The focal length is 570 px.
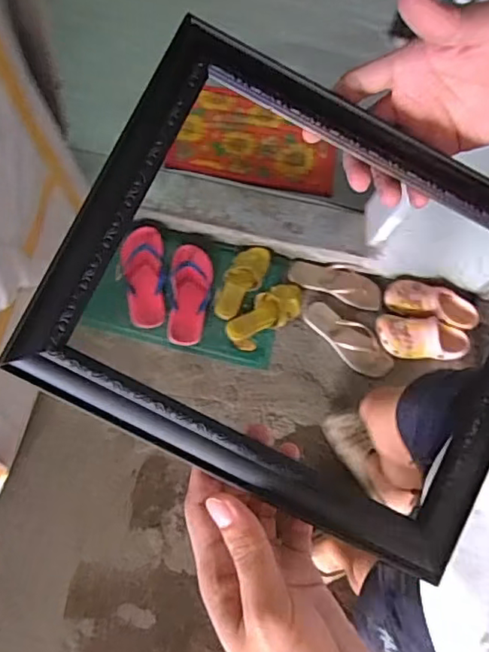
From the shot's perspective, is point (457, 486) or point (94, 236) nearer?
point (94, 236)

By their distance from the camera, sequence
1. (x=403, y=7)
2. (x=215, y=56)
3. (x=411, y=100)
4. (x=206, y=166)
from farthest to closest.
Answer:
(x=206, y=166) > (x=411, y=100) > (x=215, y=56) > (x=403, y=7)

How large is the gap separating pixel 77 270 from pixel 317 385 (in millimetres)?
1131

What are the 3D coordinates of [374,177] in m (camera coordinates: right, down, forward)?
(0.078, -0.092, 0.351)

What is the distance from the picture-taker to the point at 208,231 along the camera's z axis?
1.489 m

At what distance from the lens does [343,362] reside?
4.648 feet

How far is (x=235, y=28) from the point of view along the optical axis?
1.851 metres

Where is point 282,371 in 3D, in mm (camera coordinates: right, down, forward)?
(88, 108, 1402)

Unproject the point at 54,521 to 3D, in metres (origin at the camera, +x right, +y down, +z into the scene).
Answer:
(-0.407, 0.416, 1.195)

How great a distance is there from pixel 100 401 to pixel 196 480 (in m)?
0.072

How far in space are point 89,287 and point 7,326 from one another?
0.837 meters

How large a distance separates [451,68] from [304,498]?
0.880ft

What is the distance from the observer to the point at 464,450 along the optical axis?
13.98 inches

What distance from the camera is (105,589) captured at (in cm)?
117.8

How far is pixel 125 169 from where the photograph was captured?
1.022 feet

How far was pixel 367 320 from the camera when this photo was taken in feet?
4.776

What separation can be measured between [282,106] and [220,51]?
5.0 cm

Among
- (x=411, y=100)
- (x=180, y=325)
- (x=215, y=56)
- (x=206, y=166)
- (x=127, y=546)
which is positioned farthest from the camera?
(x=206, y=166)

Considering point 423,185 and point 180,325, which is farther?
point 180,325

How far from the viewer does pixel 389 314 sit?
4.794ft

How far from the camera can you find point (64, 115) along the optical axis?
4.530 ft

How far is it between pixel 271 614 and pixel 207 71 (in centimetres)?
29.1
